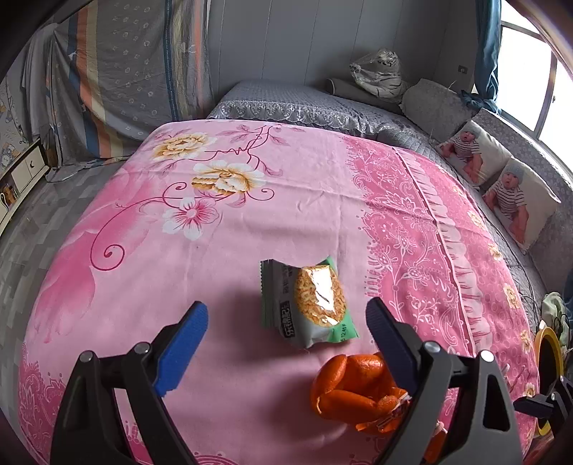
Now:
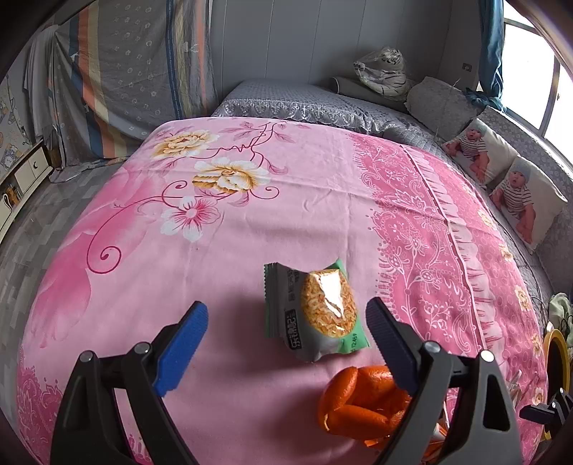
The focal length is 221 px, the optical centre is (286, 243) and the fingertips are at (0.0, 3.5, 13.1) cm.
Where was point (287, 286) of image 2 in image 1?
[282, 280]
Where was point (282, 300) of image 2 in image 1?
[277, 293]
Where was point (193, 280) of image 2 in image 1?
[194, 276]
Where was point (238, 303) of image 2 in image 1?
[236, 297]
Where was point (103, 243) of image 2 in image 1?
[106, 242]
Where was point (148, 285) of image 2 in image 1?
[151, 281]
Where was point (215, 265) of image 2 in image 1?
[215, 262]
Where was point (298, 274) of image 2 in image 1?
[292, 270]
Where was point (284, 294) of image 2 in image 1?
[279, 287]
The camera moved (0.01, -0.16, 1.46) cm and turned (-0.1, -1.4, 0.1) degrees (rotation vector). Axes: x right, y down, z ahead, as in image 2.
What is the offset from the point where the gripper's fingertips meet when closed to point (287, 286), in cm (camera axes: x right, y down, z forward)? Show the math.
In image 1: (282, 280)
Lens distortion: small
With the camera's turn undone = (282, 280) rotated by (0.1, 1.4, -0.1) degrees = (287, 280)
Parallax in y = 280 - 286 = -6 px, too small to triangulate
Depth by eye: about 14.2 cm
Right of the camera = (x - centre x) * depth / focal length = (287 - 286) * 14.2 / 221 = 0.1 cm
Down from the camera = (y - centre y) * depth / focal length = (286 - 243) * 14.2 / 221 = 2.8 cm
From the fingertips = (right, down, depth) - fingertips = (0.1, 2.8, 14.2) - (0.0, 3.5, 13.1) = (0.1, -0.7, 1.1) cm
Between the fingers? maybe
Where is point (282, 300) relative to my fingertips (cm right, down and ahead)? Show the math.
In image 1: (277, 293)
Lens distortion: small
With the camera's turn undone = (277, 293) rotated by (0.1, 1.4, -0.1) degrees = (282, 293)
Parallax in y = 293 - 300 = -7 px, too small to triangulate
Depth by eye: about 14.1 cm
Right of the camera = (x - centre x) * depth / focal length = (282 - 286) * 14.1 / 221 = -0.3 cm
Down from the camera = (y - centre y) * depth / focal length = (300 - 243) * 14.1 / 221 = 3.6 cm
From the fingertips = (right, down, depth) - fingertips = (-0.3, 3.6, 14.1) - (0.0, 3.5, 13.1) = (-0.3, 0.1, 1.0) cm
Between the fingers? maybe
